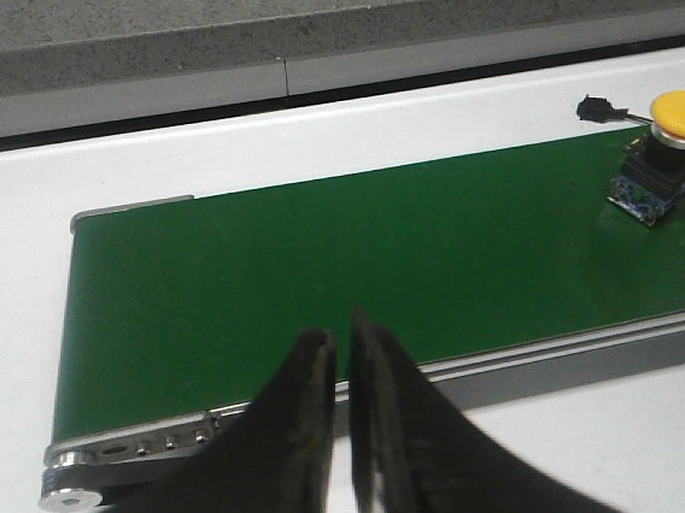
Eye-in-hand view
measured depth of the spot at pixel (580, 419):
0.366 metres
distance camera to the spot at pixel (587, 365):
0.354 metres
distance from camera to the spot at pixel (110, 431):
0.295 metres
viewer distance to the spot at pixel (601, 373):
0.368 metres
